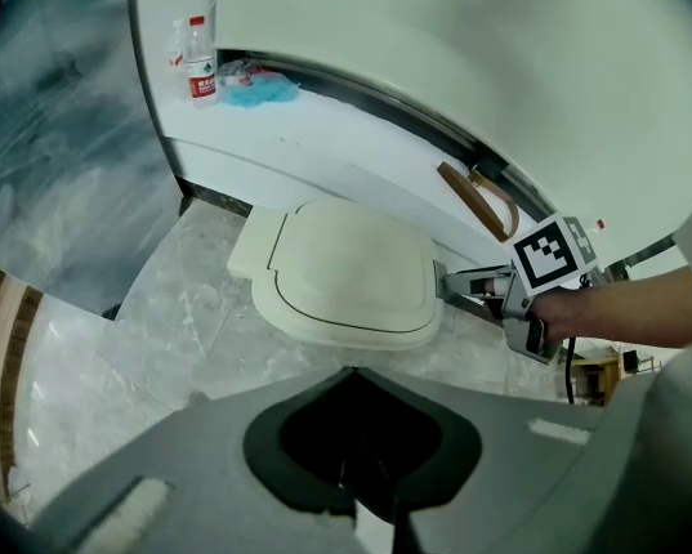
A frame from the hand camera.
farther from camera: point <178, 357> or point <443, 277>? point <178, 357>
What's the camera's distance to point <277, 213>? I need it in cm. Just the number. 25.8
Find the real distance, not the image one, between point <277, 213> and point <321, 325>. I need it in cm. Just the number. 16.5
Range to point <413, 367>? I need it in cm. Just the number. 64.5
